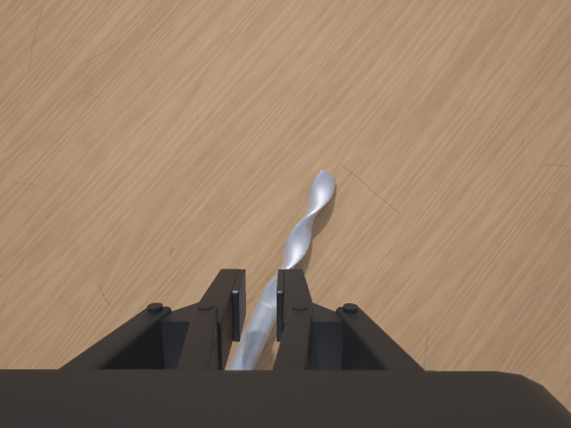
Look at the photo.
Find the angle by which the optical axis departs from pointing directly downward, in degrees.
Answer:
7 degrees
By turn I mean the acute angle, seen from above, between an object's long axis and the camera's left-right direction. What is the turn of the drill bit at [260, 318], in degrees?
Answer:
65 degrees
